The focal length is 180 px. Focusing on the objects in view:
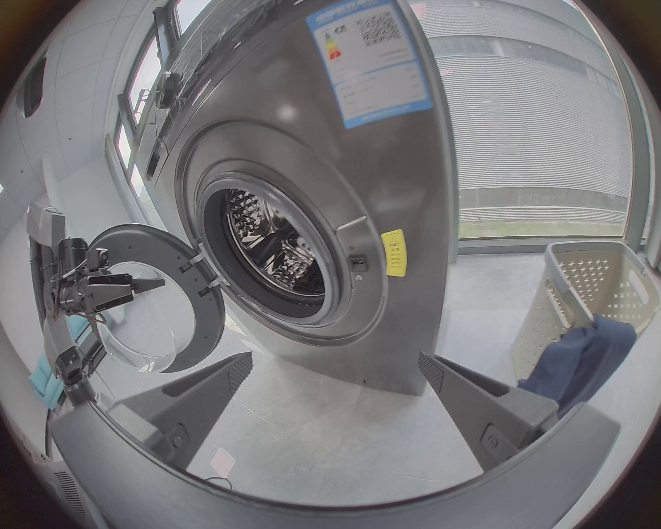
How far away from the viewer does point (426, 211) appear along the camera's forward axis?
136 mm

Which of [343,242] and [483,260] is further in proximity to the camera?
[483,260]

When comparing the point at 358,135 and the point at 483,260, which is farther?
the point at 483,260

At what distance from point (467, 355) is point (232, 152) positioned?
737mm

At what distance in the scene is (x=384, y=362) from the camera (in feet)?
1.059

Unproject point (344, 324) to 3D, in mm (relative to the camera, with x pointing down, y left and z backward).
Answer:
(107, -24, -304)

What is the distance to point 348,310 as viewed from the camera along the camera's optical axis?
0.898ft

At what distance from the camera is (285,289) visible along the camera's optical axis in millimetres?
459

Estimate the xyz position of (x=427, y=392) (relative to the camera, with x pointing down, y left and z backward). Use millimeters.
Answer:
(364, -274, -398)

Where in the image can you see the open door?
[157, 302]

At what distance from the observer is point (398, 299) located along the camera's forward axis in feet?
0.683

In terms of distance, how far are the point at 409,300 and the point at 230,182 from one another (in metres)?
0.276

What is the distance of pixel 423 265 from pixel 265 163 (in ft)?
0.664

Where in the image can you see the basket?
(599, 276)

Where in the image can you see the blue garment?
(584, 358)

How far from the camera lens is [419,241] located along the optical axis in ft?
0.508

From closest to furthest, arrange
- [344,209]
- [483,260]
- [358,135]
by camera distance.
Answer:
[358,135] < [344,209] < [483,260]

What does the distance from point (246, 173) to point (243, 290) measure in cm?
29.9

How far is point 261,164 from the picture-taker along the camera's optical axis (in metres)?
0.181

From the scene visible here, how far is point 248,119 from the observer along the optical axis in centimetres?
14.3
